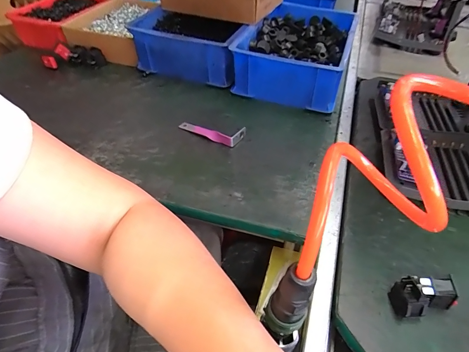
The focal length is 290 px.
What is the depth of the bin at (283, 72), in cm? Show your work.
Edges: (229, 46), (345, 69)
Real span: about 24.2 cm
Apparent span = sqrt((345 - 229)^2 + (69 - 46)^2) = 118 px
Depth = focal length * real span / apparent span = 290 * 24.2 / 118 = 59.5 cm
